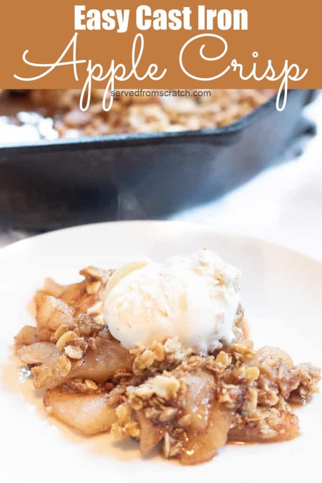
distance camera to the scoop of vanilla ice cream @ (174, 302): 0.39 meters
